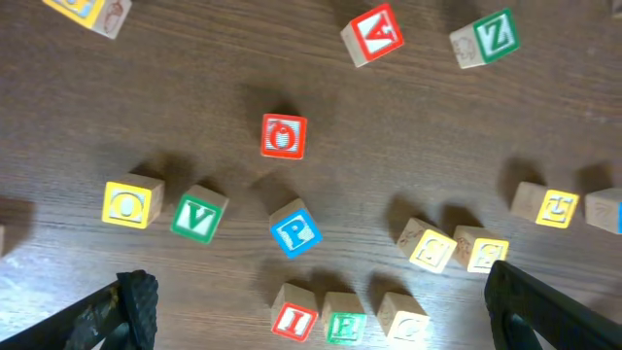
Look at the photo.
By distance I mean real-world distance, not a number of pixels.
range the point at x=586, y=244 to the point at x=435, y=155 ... 187 mm
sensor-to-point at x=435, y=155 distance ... 271 mm
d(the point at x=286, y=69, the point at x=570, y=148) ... 265 mm
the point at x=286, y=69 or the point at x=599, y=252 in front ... the point at x=286, y=69
